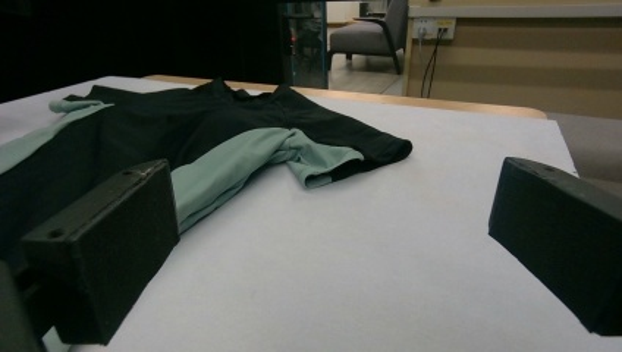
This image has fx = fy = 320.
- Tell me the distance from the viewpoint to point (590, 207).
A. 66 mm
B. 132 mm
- A. 66 mm
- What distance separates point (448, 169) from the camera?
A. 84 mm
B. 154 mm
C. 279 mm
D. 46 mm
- C. 279 mm
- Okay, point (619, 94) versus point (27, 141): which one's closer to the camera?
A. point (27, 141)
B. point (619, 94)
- A. point (27, 141)
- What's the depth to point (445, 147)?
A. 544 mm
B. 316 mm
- B. 316 mm
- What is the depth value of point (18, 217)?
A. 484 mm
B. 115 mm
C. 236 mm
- C. 236 mm
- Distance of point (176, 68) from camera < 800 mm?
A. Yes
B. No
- B. No
